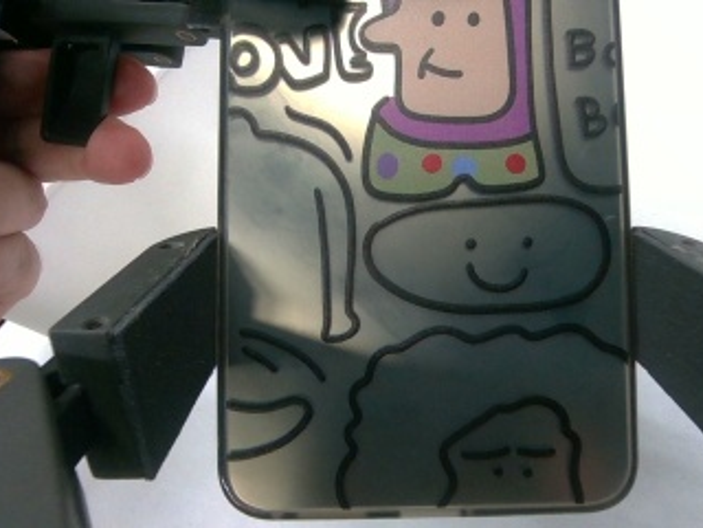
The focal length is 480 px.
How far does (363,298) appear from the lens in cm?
9.4

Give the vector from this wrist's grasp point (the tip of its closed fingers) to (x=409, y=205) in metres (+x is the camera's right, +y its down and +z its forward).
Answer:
(-0.005, -0.019, -0.013)

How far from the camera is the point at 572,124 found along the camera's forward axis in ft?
0.31

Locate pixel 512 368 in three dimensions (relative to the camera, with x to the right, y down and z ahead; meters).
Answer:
(0.033, 0.021, 0.096)

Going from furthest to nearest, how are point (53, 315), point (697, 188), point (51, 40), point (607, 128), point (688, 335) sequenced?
point (53, 315), point (697, 188), point (51, 40), point (607, 128), point (688, 335)

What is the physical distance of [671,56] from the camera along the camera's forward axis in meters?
0.20

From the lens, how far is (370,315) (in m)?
0.10

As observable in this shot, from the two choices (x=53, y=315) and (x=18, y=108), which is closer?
(x=18, y=108)

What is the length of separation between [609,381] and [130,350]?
86mm

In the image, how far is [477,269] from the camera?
97 millimetres

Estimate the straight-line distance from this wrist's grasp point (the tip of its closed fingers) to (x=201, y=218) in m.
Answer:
0.21

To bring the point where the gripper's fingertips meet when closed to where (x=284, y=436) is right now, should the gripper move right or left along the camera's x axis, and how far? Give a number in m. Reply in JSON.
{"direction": "left", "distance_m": 0.030}

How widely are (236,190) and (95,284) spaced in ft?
0.67

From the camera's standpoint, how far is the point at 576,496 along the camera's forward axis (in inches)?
3.70

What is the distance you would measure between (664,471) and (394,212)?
9.7 centimetres

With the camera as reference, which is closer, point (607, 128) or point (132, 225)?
point (607, 128)

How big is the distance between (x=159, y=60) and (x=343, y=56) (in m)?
0.07

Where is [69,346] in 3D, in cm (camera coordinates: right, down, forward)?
(-3.7, 1.1, 6.6)

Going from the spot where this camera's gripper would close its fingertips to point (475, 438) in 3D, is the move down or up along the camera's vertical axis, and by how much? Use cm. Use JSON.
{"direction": "down", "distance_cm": 2.6}

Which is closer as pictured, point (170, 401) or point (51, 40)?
point (170, 401)

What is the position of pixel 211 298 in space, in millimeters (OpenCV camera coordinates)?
(-25, 6, 90)

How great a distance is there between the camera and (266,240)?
0.09 metres

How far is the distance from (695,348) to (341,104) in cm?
7.8

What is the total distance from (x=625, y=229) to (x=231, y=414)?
0.08 meters

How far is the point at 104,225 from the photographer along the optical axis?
0.842 ft

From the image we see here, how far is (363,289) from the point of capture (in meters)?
0.09

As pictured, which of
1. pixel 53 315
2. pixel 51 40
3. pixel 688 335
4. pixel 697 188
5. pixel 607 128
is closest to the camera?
pixel 688 335
